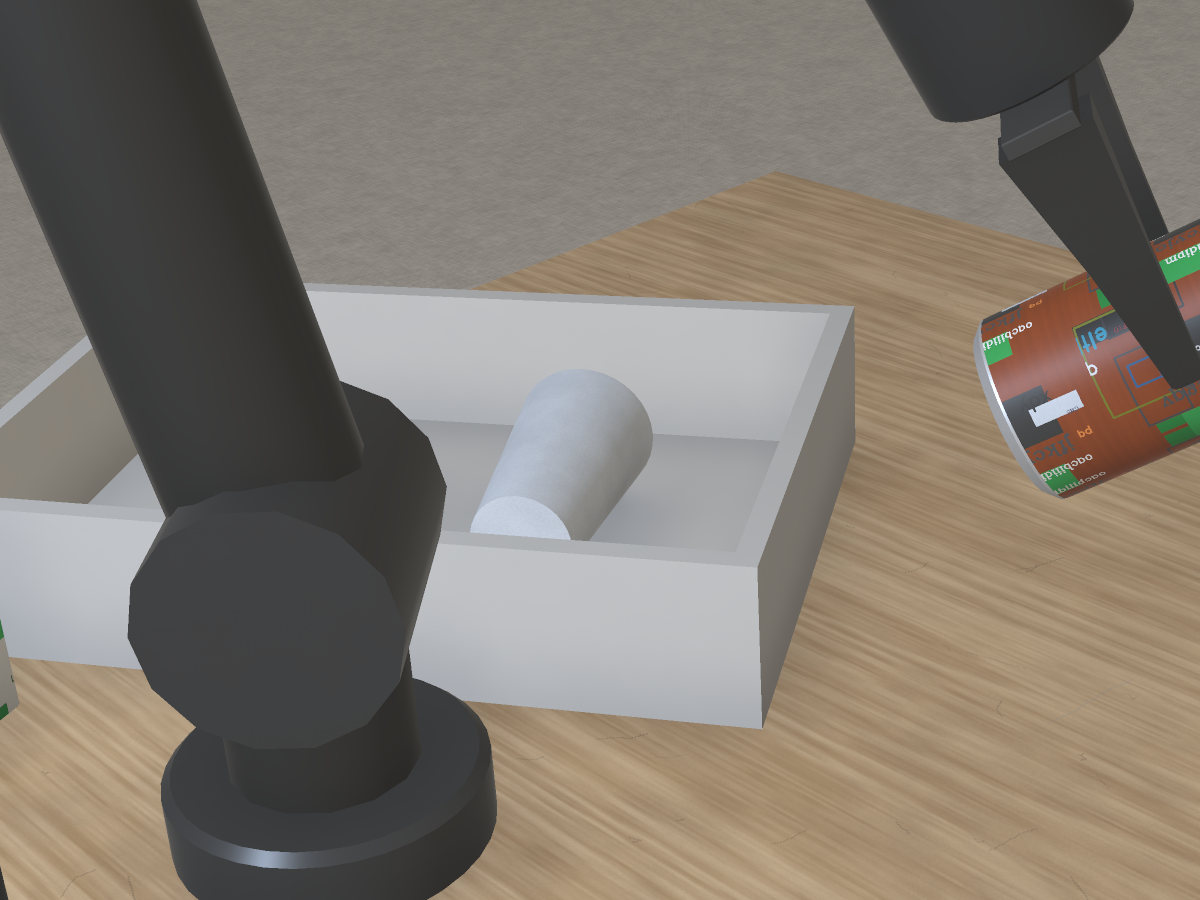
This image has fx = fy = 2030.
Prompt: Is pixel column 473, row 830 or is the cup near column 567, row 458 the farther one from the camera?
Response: the cup near column 567, row 458

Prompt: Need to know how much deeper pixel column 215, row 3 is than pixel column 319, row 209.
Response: ~160 cm

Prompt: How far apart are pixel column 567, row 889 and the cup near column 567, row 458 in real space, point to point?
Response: ~23 cm

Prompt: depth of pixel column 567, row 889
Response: ~73 cm

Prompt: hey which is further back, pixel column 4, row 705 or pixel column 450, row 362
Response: pixel column 450, row 362

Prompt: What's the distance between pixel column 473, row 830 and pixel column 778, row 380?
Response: ~36 cm

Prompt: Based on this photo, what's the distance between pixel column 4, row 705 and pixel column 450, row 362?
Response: ~31 cm

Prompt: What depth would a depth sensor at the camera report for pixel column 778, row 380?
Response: ~102 cm

